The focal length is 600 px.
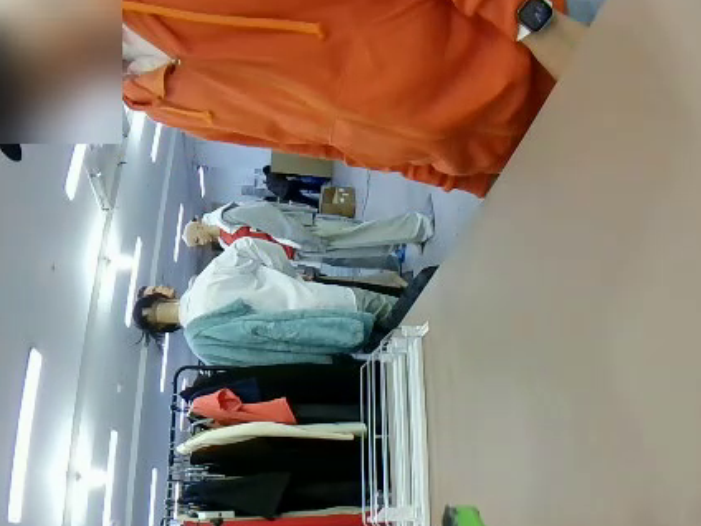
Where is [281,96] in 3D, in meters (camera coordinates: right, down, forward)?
(-0.086, -0.218, 0.764)

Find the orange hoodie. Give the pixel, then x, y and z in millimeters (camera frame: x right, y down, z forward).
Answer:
(316, 40), at (-37, -273, 706)

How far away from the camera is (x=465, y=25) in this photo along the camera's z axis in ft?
2.31

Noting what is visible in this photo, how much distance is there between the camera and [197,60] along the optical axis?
28.58 inches

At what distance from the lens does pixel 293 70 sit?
725 millimetres

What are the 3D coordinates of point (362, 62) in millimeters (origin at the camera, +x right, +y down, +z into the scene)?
(19, -247, 716)

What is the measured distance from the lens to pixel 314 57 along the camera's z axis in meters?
0.72

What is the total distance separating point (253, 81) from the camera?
2.456ft

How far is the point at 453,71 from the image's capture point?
72.2cm

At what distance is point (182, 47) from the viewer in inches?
27.83

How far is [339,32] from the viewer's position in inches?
27.64

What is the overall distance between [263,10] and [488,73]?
28.2 cm

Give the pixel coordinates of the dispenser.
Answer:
(395, 439)
